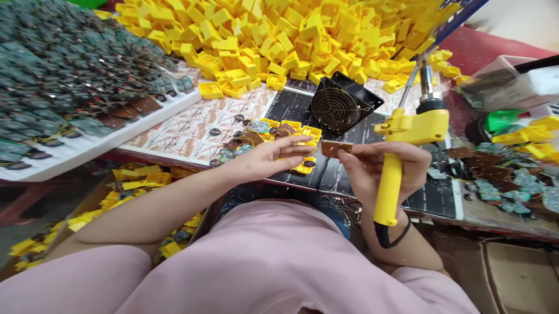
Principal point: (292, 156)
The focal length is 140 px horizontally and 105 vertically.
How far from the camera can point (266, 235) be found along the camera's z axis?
188 millimetres

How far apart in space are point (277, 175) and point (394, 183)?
197 mm

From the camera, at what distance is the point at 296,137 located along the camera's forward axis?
0.199 metres

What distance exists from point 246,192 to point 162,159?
23.3 cm

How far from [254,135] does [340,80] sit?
214 millimetres

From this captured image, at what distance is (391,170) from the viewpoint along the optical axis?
0.134 meters

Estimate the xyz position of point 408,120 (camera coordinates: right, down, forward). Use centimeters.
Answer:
(10.8, -4.5, 12.8)

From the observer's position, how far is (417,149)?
0.118m

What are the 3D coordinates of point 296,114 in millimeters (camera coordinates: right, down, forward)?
(11, -141, 347)

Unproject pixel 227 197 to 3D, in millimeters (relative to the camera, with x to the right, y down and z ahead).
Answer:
(-203, 169, 433)

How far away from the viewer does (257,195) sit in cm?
41.4

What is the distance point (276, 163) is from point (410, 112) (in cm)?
48.3

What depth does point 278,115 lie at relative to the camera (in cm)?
33.7

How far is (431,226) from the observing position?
0.666 m

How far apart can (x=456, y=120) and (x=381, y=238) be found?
0.563 metres

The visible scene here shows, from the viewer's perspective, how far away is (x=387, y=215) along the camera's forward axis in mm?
130

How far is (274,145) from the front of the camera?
0.599 feet

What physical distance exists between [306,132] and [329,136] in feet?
0.203
